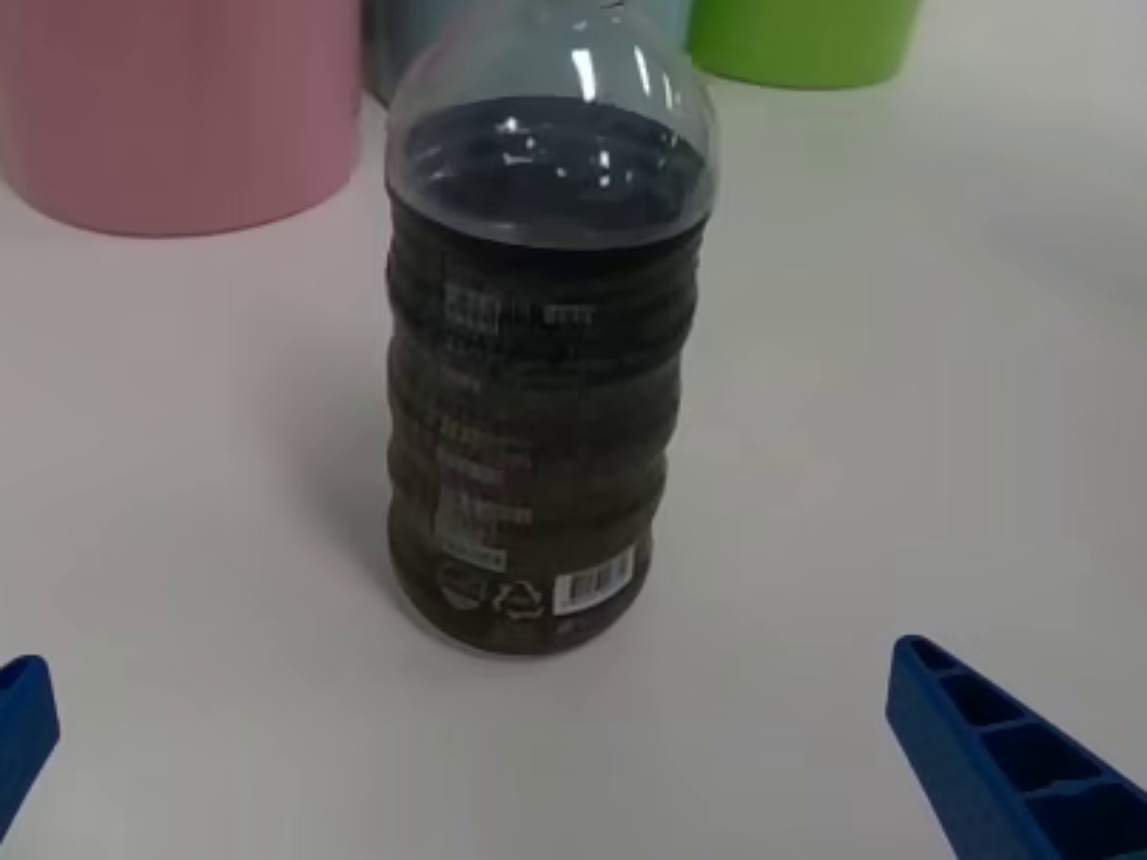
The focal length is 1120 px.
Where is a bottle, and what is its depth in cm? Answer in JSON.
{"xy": [550, 192], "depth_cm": 20.7}
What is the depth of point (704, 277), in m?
0.433
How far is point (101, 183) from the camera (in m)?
0.425
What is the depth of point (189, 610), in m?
0.287
